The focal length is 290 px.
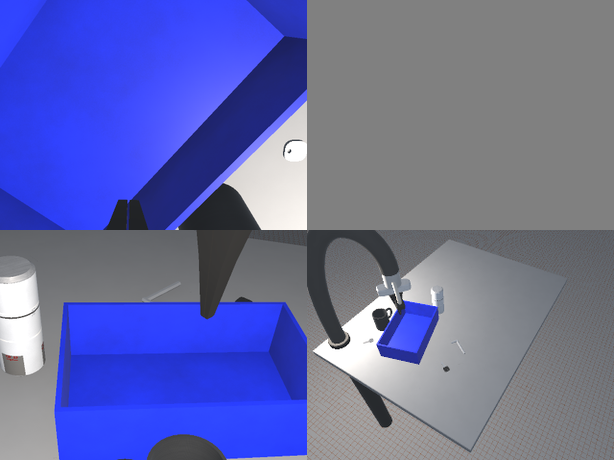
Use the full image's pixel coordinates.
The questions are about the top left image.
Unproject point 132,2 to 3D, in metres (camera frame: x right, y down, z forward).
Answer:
(-0.016, -0.086, 0.220)

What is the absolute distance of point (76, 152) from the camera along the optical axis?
0.257m

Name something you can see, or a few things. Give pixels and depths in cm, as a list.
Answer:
- bin (112,94): 24.2 cm
- key (303,149): 26.9 cm

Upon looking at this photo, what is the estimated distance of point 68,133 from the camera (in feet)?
0.821

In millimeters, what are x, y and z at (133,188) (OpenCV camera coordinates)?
(-18, 67, 271)

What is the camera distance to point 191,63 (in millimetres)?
238

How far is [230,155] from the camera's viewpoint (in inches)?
7.50

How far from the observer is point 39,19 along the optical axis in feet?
0.720

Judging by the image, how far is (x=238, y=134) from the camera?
199 millimetres

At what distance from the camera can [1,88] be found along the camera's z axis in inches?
9.22

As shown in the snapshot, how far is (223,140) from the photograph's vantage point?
21.0 centimetres

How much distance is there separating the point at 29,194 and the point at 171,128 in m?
0.144
